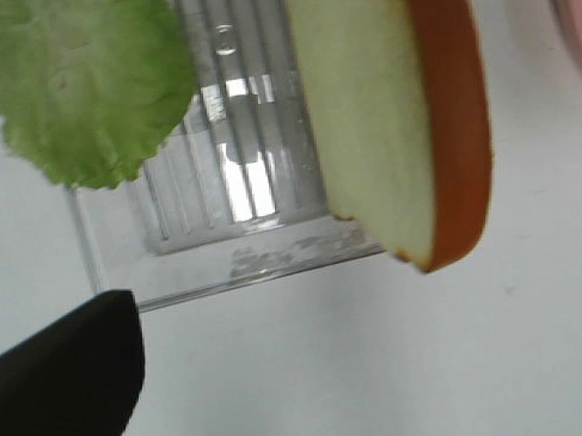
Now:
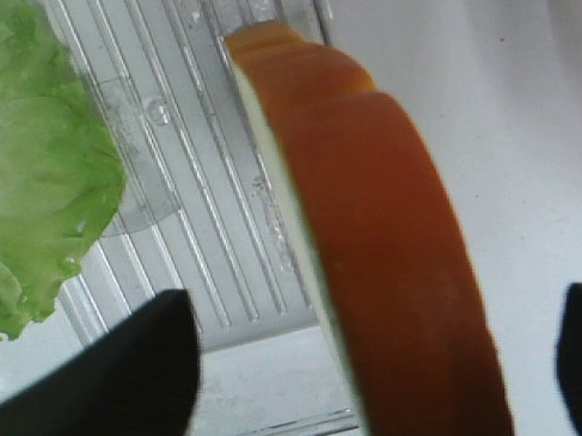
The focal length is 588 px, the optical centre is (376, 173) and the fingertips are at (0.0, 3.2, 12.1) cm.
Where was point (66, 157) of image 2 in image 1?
[156, 66]
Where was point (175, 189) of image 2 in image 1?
[229, 100]
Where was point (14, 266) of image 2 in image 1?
[114, 140]
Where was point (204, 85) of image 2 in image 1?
[261, 23]
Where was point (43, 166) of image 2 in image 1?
[140, 71]
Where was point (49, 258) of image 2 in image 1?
[137, 139]
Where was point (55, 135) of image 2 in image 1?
[151, 50]
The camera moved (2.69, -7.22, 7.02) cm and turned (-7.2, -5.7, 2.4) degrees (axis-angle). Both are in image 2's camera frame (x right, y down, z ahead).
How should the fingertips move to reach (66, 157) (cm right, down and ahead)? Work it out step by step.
In image 1: (156, 66)
Lens distortion: small
Corrected for the turn = (156, 66) rotated by (7.2, 5.7, -2.4) degrees = (209, 0)
Disparity in y = 0 − 157 = -157 px
Pixels from centre = 0 − 173 = -173 px
Depth = (focal length × move down − pixels from centre × move ahead) ÷ disparity = (588 × (-7.22) − (-173) × 7.02) ÷ (-157) = (-4245.36 − (-1214.46)) ÷ (-157) = -3030.9 ÷ (-157) = 19.3 cm
Right of the camera = (x − centre x) × depth ÷ focal length = (66 − 376) × 19.3 ÷ 588 = -10.2 cm
Down from the camera = (y − centre y) × depth ÷ focal length = (157 − 173) × 19.3 ÷ 588 = -0.5 cm
From the fingertips = (right, down, depth) − fingertips = (-10.2, -0.5, 19.3) − (0.0, 3.2, 12.1) = (-10.2, -3.7, 7.2) cm
Would the fingertips close on that exact spot? no
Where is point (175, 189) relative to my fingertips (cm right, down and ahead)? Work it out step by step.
In image 1: (229, 100)
Lens distortion: small
Corrected for the turn = (229, 100) rotated by (7.2, 5.7, -2.4) degrees = (283, 31)
Disparity in y = 31 − 189 = -158 px
Pixels from centre = 31 − 173 = -142 px
Depth = (focal length × move down − pixels from centre × move ahead) ÷ disparity = (588 × (-7.22) − (-142) × 7.02) ÷ (-158) = (-4245.36 − (-996.84)) ÷ (-158) = -3248.52 ÷ (-158) = 20.6 cm
Right of the camera = (x − centre x) × depth ÷ focal length = (175 − 376) × 20.6 ÷ 588 = -7.0 cm
Down from the camera = (y − centre y) × depth ÷ focal length = (189 − 173) × 20.6 ÷ 588 = 0.6 cm
From the fingertips = (right, down, depth) − fingertips = (-7.0, 0.6, 20.6) − (0.0, 3.2, 12.1) = (-7.0, -2.6, 8.5) cm
Would the fingertips close on that exact spot? no
